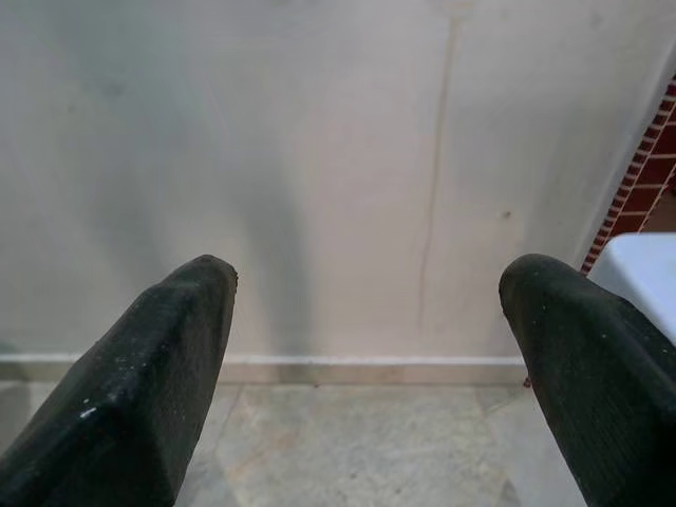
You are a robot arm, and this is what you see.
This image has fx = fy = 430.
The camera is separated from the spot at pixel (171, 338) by 6.5 centimeters.
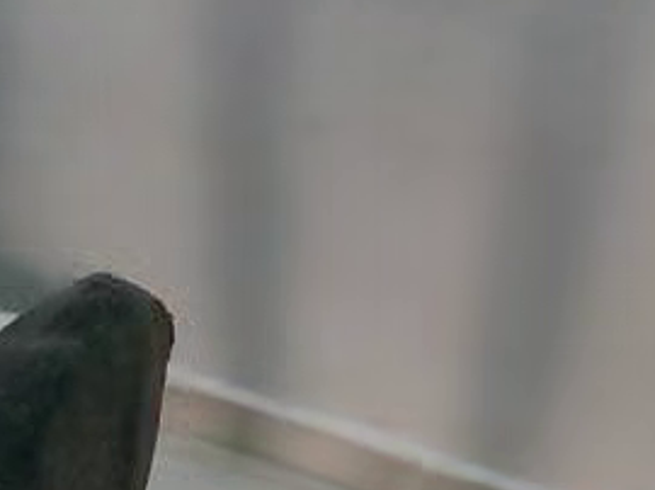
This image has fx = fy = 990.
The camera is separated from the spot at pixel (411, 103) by 86.2 centimeters.
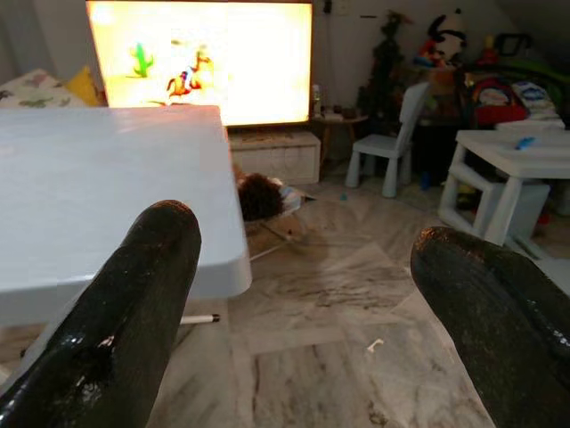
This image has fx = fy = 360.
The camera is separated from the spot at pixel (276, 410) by 95.4 centimeters.
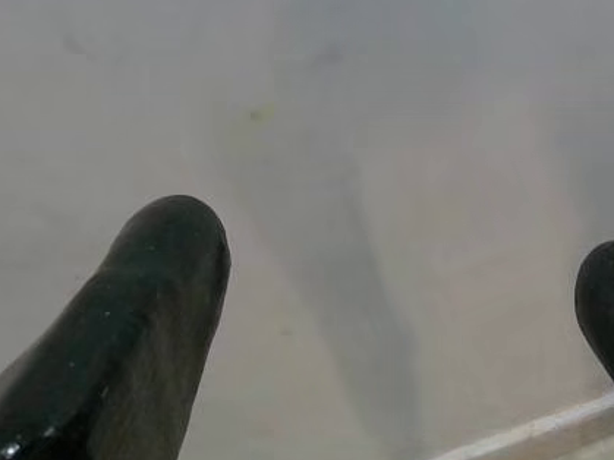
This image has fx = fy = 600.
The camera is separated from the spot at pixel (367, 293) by 59.6 centimeters.
